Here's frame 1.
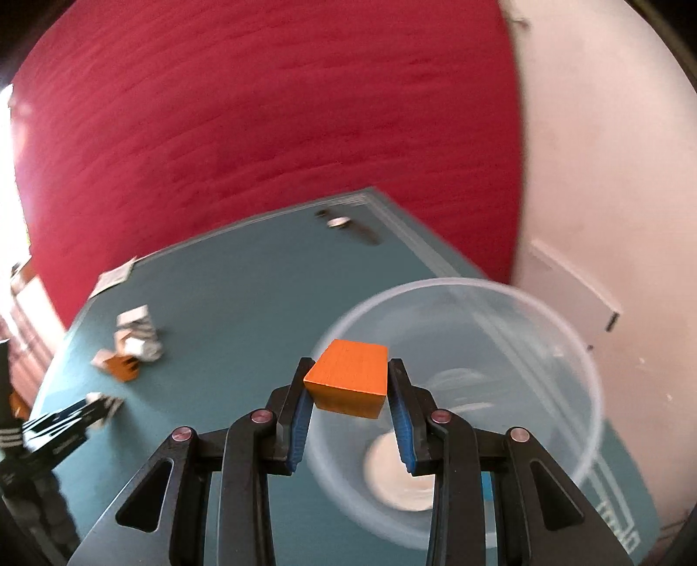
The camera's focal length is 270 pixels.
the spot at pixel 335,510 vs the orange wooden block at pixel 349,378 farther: spot at pixel 335,510
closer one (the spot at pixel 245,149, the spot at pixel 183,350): spot at pixel 183,350
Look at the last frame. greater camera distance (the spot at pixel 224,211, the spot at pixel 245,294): spot at pixel 224,211
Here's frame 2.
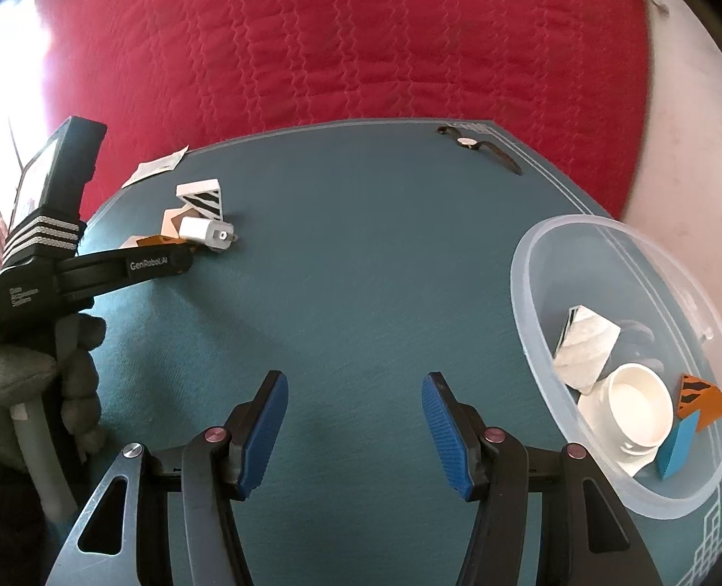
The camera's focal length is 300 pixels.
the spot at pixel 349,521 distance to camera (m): 0.098
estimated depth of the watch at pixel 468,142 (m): 0.373
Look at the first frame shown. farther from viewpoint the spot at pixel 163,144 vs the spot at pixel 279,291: spot at pixel 163,144
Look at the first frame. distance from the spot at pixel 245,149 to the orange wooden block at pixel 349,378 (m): 0.582
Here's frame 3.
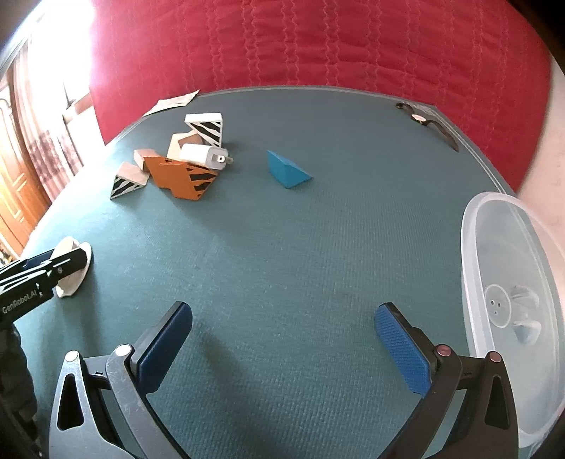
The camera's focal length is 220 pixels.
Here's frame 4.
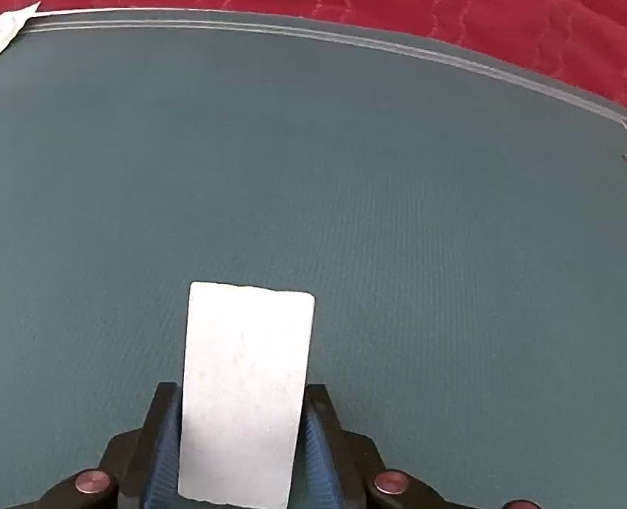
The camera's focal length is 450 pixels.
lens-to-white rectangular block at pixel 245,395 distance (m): 0.105
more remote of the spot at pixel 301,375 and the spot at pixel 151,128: spot at pixel 151,128
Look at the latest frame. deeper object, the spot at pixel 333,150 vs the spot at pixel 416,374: spot at pixel 333,150
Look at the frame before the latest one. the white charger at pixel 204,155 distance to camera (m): 0.185
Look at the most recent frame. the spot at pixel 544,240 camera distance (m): 0.198
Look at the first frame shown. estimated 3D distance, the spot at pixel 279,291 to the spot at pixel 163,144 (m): 0.492
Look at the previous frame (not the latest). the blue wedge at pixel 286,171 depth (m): 0.172
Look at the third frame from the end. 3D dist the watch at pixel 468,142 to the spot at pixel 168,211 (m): 0.394
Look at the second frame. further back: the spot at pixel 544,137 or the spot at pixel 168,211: spot at pixel 544,137
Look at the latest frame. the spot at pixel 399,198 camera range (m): 0.199
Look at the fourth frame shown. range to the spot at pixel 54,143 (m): 0.198
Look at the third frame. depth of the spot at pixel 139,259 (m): 0.149
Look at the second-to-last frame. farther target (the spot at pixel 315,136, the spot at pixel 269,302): spot at pixel 315,136
